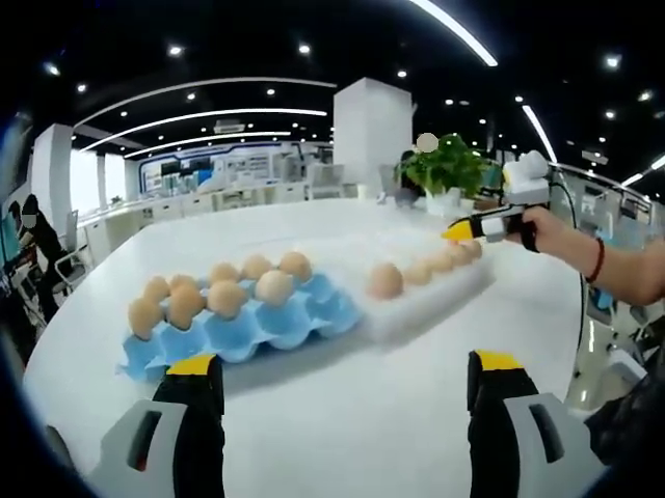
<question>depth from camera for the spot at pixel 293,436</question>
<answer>Approximately 0.109 metres</answer>
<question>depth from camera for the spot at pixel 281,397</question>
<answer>Approximately 0.140 metres</answer>
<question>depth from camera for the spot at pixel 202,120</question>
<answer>Approximately 4.260 metres</answer>
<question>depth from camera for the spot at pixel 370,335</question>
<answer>Approximately 0.211 metres</answer>
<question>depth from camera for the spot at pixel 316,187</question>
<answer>Approximately 2.943 metres</answer>
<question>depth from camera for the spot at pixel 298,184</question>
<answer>Approximately 2.778 metres</answer>
